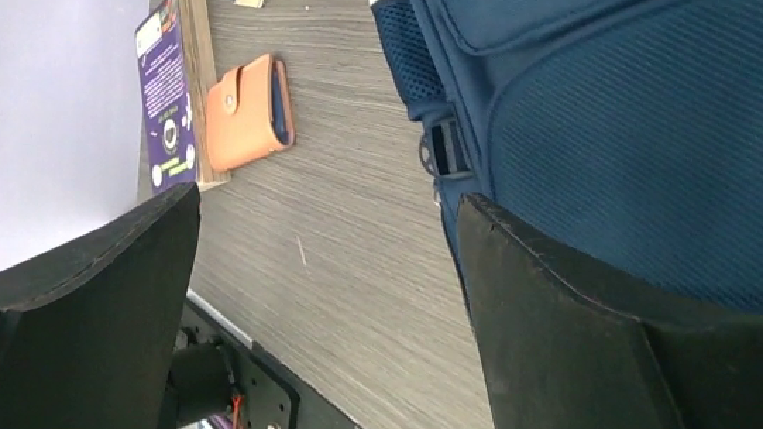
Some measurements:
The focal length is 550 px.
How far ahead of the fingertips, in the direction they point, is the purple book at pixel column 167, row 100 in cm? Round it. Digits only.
29
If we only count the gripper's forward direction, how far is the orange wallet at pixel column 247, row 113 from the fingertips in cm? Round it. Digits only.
22
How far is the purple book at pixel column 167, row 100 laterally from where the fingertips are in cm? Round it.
17 left
